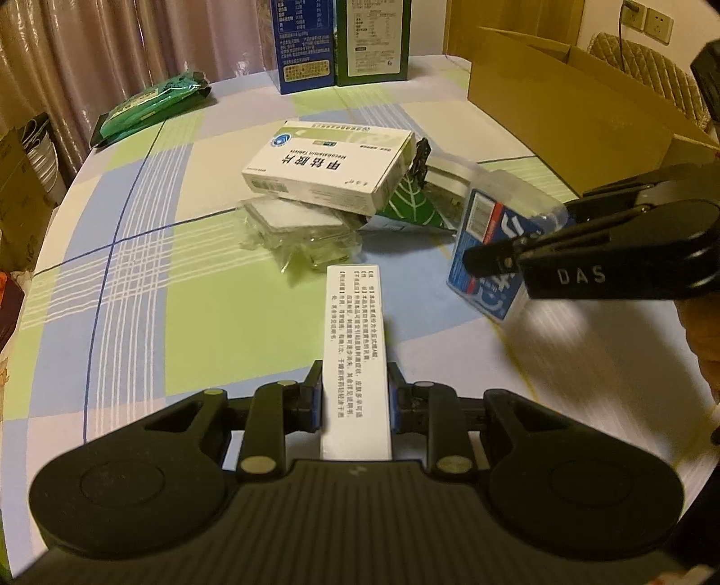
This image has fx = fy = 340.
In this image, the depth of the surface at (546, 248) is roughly 11.6 cm.
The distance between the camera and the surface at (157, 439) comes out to 6.1 cm.
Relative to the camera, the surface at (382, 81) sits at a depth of 49.4 cm.
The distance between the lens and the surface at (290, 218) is 22.4 cm.
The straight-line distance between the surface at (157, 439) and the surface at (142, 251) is 25.9 cm.
